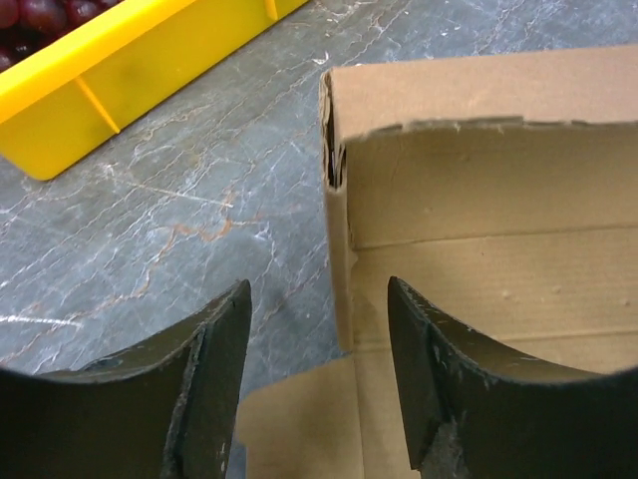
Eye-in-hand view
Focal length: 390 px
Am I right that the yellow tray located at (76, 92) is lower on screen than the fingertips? no
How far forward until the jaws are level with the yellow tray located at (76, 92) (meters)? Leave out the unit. 0.096
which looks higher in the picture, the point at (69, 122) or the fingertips the point at (69, 122)
